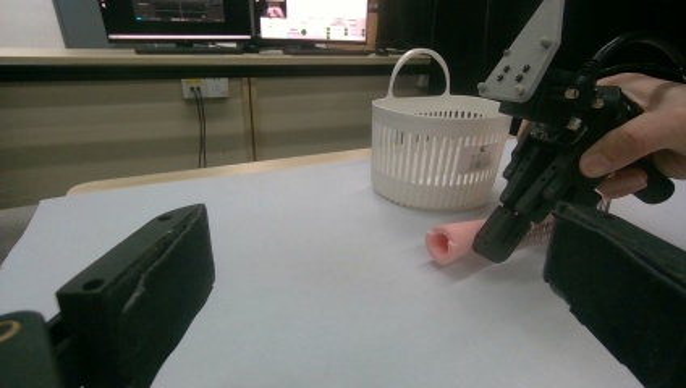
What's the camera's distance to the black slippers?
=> I can't spot any black slippers.
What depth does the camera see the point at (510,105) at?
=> It's about 23.3 centimetres away.
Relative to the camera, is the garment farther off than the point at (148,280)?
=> I'd need a view that shows the garment, and this one doesn't.
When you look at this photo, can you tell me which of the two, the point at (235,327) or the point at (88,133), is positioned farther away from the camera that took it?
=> That would be the point at (88,133).
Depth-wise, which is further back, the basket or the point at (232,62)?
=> the point at (232,62)
